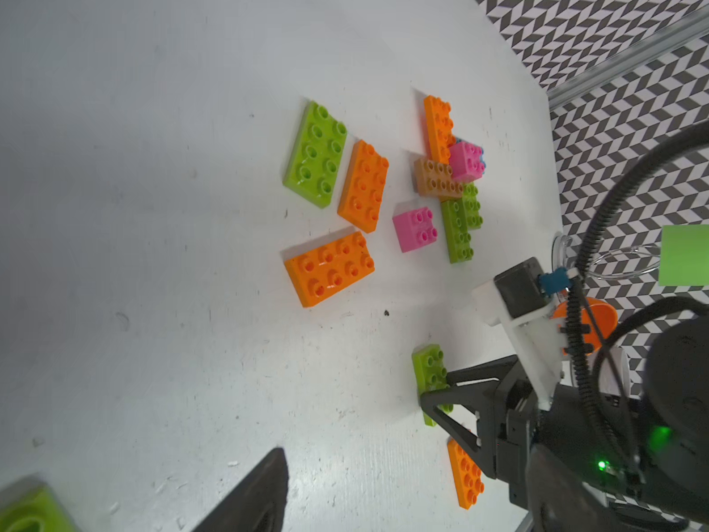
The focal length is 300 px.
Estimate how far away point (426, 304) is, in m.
0.300
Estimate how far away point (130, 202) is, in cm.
14.4
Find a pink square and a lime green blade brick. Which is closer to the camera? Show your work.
Pink square: pixel (413, 223), depth ~ 26.6 cm
Lime green blade brick: pixel (318, 148), depth ~ 21.4 cm
Comparison: 21.4 < 26.6
Closer to the camera: lime green blade brick
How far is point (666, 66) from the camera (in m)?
0.601
